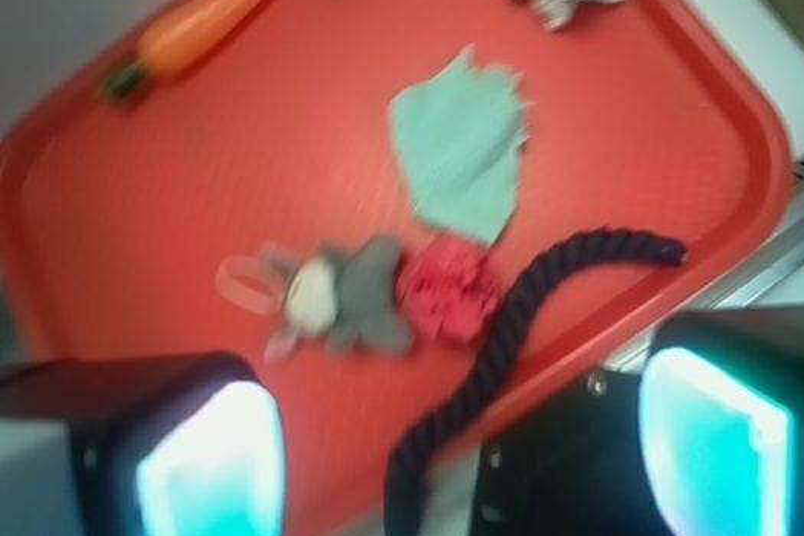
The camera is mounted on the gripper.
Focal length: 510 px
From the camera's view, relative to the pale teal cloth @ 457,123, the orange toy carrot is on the left.
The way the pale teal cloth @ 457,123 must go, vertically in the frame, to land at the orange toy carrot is up.
